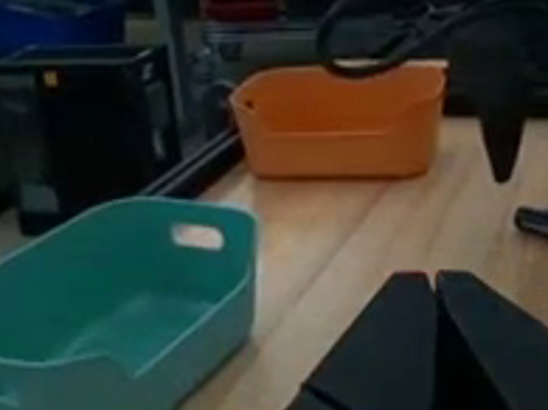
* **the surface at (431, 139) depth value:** 643 mm
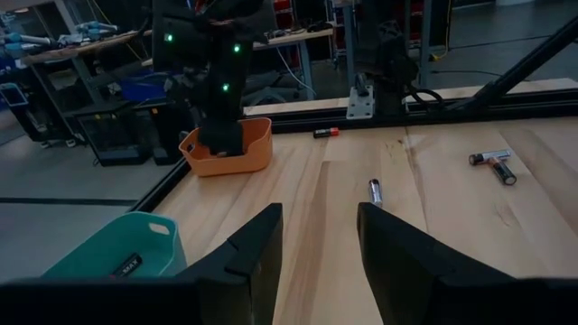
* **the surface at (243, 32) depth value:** 391 mm
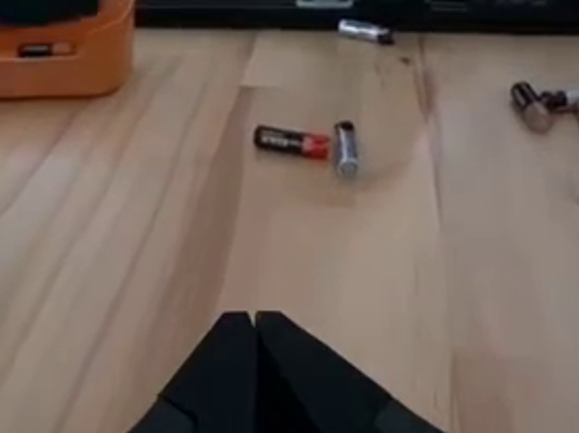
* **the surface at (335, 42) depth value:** 595 mm
